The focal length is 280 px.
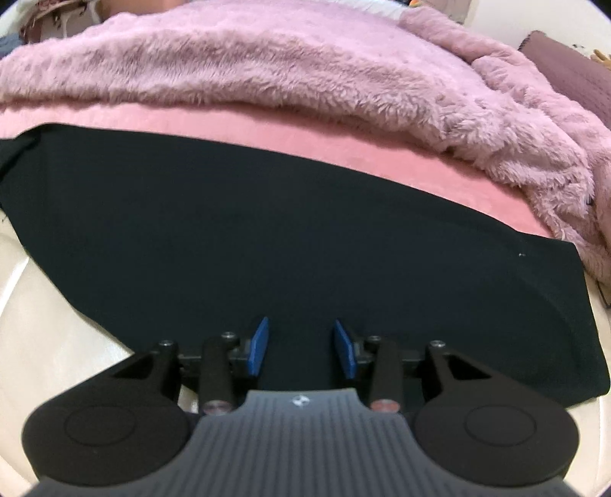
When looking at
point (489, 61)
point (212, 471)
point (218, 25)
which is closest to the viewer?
point (212, 471)

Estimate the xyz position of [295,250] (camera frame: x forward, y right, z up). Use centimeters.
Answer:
(16.9, -0.5, 0.5)

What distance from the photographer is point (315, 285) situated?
0.519 feet

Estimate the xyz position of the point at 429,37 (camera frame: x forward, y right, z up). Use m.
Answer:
(0.964, 0.596, 1.054)

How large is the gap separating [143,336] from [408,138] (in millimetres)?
332

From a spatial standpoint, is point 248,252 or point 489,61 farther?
point 489,61

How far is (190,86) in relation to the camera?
0.275 meters

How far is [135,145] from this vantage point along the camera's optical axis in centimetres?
23.7

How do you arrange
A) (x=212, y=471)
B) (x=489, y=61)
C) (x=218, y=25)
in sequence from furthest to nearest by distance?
1. (x=489, y=61)
2. (x=218, y=25)
3. (x=212, y=471)

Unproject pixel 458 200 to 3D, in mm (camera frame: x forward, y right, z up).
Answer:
(291, 176, 67)

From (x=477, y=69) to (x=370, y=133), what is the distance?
2.932 ft

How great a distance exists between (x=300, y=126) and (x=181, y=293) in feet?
0.763

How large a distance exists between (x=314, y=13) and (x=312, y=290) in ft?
3.378

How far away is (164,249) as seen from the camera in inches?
6.21

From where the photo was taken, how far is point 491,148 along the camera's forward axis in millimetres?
281

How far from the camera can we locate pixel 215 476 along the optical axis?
0.037 m

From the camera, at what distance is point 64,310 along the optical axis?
0.147 m

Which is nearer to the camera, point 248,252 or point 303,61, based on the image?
point 248,252

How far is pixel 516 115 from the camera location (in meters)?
0.266

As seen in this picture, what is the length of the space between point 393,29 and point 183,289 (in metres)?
1.324

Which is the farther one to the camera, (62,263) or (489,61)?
(489,61)

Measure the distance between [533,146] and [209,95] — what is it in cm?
41.1

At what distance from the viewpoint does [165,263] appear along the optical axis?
153 mm
